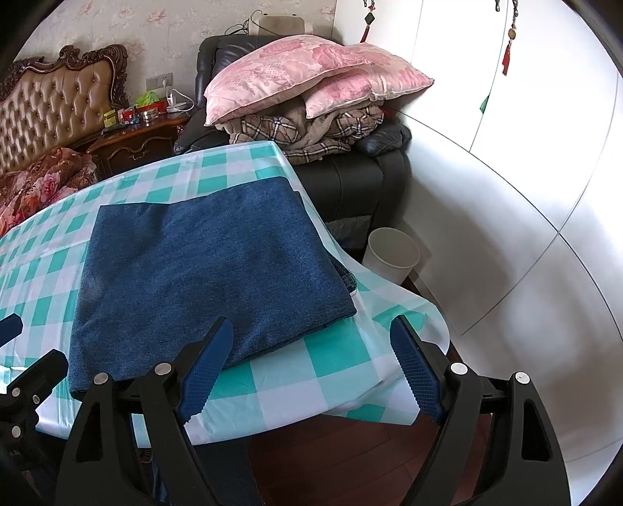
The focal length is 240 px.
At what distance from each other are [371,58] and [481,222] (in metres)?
0.644

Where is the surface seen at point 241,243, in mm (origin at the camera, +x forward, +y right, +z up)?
(251, -78, 16)

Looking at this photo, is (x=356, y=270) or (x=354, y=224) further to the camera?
(x=354, y=224)

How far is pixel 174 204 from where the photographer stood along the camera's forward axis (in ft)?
0.944

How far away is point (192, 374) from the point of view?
68 millimetres

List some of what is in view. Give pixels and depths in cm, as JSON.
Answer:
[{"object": "white bin", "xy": [393, 252], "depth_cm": 98.8}, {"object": "black armchair", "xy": [350, 170], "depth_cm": 79.1}]

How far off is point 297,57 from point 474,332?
44.35 inches

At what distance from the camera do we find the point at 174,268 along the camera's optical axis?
0.750ft

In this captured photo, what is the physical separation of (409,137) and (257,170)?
0.695 metres

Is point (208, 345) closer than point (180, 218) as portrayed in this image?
Yes

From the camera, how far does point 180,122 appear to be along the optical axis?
85.6cm

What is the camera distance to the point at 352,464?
563 mm

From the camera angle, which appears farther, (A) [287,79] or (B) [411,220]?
(B) [411,220]

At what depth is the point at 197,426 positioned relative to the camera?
0.499ft

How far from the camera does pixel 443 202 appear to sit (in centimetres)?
78.4

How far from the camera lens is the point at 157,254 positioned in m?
0.240

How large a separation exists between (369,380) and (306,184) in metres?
0.660

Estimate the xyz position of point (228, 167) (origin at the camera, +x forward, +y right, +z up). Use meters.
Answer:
(0.434, -0.170, 0.179)
